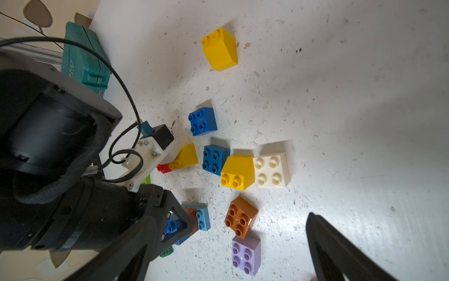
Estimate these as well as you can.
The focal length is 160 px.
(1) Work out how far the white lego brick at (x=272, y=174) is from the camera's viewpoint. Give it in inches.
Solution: 6.5 in
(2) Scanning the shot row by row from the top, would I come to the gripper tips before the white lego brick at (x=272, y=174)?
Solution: no
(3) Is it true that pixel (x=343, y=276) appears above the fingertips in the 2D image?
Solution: no
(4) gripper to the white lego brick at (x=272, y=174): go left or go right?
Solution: right
